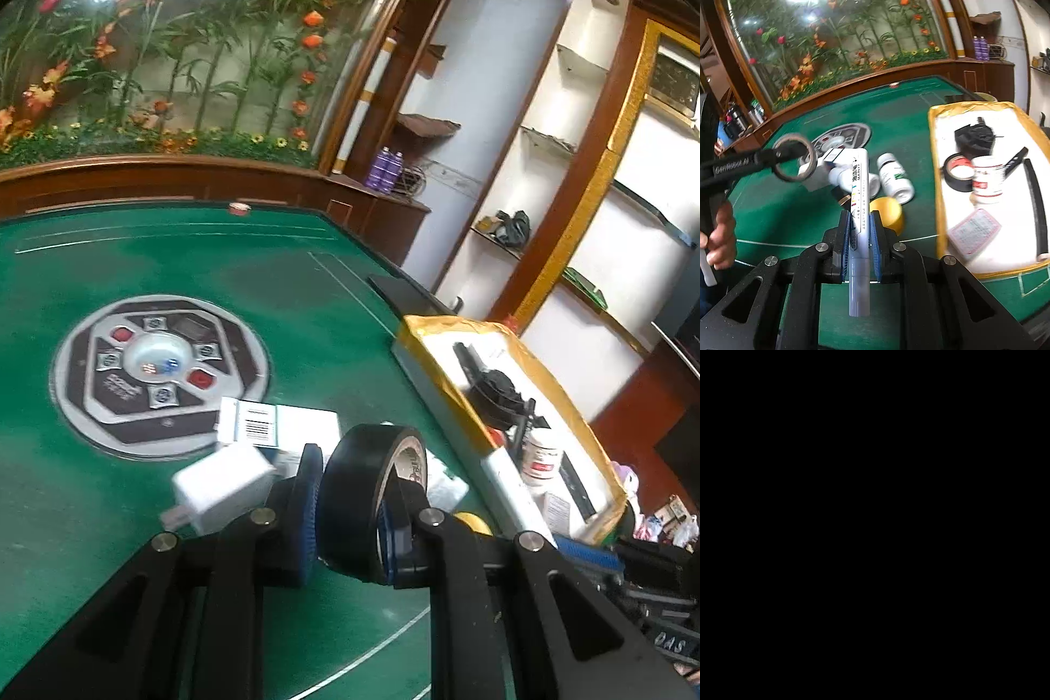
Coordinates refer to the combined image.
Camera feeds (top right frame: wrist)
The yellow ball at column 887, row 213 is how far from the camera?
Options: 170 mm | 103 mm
170 mm
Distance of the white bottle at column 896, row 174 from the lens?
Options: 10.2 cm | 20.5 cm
20.5 cm
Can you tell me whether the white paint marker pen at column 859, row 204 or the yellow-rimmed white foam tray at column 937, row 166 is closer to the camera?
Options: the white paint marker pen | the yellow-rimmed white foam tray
the white paint marker pen
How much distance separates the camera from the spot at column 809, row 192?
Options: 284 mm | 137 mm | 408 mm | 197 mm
284 mm
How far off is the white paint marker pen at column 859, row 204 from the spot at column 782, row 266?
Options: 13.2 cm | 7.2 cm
7.2 cm
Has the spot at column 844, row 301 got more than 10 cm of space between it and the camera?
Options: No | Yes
Yes
